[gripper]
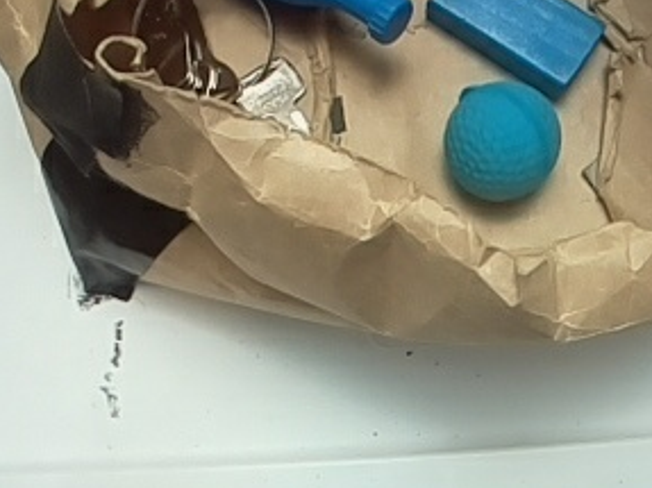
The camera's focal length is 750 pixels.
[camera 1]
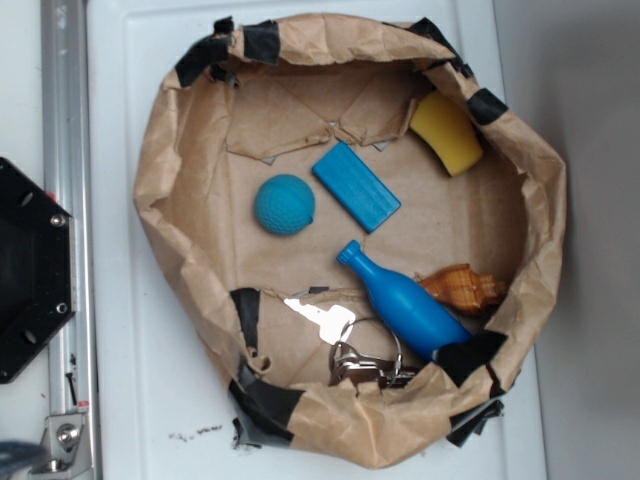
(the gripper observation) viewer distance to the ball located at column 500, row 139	25 cm
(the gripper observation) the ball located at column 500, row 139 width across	4 cm
